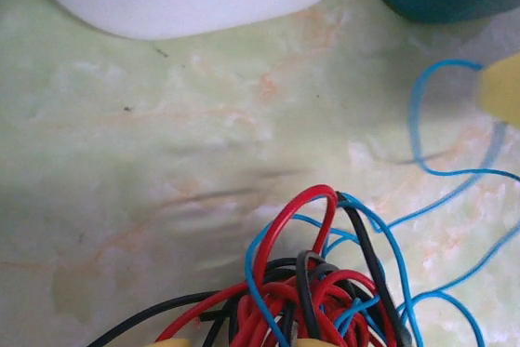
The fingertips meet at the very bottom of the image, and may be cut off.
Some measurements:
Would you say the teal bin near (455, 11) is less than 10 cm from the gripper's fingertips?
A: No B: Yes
A: No
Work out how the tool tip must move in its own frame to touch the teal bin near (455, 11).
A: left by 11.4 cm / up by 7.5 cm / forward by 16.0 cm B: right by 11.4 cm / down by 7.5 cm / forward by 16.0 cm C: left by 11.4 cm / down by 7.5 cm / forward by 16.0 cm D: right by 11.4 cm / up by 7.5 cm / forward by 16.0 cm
D: right by 11.4 cm / up by 7.5 cm / forward by 16.0 cm
